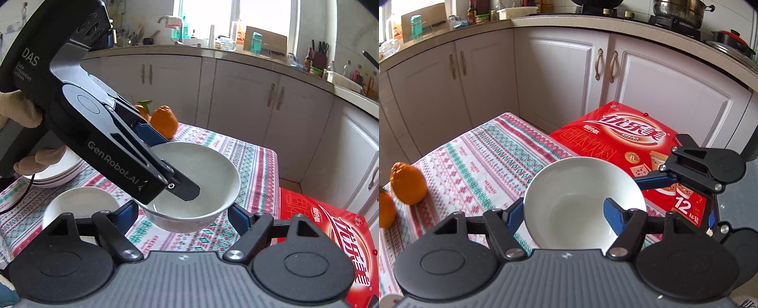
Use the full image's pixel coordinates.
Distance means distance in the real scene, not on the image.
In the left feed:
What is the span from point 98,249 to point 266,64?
3.436 feet

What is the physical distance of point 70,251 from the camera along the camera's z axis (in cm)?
4.9

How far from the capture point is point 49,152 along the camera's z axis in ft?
0.377

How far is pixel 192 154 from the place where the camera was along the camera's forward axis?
195 millimetres

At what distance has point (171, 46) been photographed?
2.985 ft

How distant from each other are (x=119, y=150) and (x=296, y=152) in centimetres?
120.2

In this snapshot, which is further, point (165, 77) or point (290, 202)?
point (165, 77)

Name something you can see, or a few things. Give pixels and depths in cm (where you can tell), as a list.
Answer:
- red drink carton [331, 227]
- white bowl [215, 181]: 17.9 cm

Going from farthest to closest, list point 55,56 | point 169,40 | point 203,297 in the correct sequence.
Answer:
point 169,40, point 55,56, point 203,297

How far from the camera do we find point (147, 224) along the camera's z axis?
0.889ft

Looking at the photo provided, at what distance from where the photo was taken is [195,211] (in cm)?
17.5

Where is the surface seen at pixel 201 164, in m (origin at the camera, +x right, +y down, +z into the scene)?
(0.020, 0.002, 0.192)

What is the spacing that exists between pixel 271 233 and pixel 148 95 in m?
1.242

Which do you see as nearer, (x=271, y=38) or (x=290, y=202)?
(x=290, y=202)

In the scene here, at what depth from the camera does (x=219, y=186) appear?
0.568ft

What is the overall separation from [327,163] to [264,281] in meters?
1.055

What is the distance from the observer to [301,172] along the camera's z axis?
104.6cm

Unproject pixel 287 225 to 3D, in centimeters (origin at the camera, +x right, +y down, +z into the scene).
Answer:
(6.1, 3.7, 8.7)
